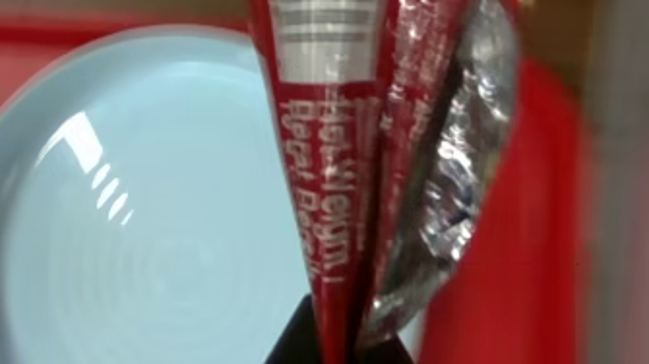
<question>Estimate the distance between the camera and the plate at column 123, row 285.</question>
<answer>~9.9 inches</answer>
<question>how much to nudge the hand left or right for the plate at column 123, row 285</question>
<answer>3.4 inches left</answer>
